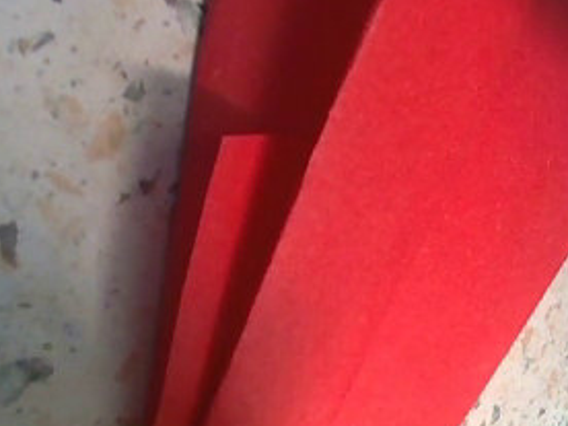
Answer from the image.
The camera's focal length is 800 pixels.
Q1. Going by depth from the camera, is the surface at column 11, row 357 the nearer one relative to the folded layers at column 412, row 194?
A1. yes

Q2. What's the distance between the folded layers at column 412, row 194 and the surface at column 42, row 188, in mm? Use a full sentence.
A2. The estimated distance from the surface at column 42, row 188 to the folded layers at column 412, row 194 is 47 millimetres.

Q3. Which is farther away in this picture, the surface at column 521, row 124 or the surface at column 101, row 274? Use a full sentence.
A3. Of the surface at column 521, row 124 and the surface at column 101, row 274, the one farther from the camera is the surface at column 521, row 124.

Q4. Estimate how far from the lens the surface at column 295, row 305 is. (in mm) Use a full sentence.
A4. The surface at column 295, row 305 has a depth from the camera of 84 millimetres.

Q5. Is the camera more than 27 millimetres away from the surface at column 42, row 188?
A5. yes

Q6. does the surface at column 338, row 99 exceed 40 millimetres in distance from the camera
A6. yes

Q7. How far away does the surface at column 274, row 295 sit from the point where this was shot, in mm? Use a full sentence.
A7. The distance from the camera to the surface at column 274, row 295 is 81 millimetres.

